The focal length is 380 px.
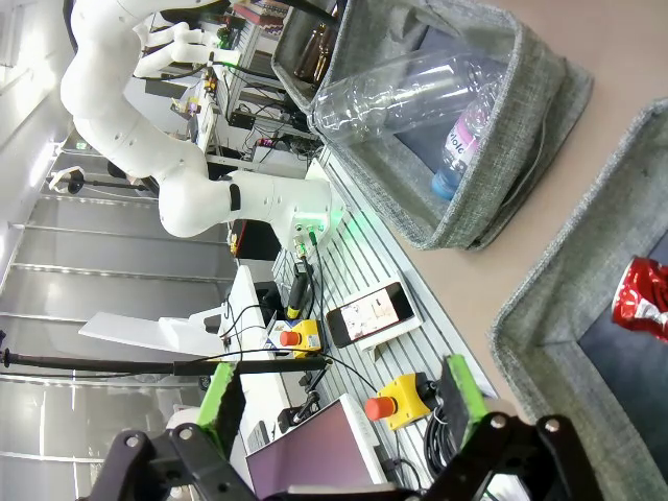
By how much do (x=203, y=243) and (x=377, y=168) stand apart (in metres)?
4.229

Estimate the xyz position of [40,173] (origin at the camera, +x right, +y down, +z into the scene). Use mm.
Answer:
(-3570, -1027, 3496)

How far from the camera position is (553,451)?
7.8 cm

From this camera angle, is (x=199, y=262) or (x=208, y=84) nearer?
(x=208, y=84)

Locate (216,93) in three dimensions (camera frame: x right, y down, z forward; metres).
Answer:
(-0.777, -1.091, 2.243)

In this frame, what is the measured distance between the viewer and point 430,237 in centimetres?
31.8

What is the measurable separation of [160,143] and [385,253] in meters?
0.490

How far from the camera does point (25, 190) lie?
10.124ft

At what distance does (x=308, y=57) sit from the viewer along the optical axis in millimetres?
670

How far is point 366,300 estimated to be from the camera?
0.658 meters

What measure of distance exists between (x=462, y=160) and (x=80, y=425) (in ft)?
10.281

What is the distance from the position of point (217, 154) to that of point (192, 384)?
192.6cm

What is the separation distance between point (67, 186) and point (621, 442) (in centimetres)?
252.2

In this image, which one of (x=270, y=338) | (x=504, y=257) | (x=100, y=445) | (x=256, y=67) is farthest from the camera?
(x=100, y=445)

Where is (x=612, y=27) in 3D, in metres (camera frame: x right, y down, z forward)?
(0.252, -0.209, 0.225)

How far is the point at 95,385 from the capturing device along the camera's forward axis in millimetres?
2491

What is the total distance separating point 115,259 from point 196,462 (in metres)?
4.193

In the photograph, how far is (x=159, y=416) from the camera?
262.6 cm

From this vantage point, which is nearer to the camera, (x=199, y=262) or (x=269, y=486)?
(x=269, y=486)

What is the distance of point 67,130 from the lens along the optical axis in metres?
4.181

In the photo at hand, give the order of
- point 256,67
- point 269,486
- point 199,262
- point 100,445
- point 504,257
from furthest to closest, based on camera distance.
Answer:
point 199,262, point 100,445, point 256,67, point 269,486, point 504,257

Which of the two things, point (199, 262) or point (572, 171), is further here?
point (199, 262)

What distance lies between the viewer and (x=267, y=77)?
1.988 metres
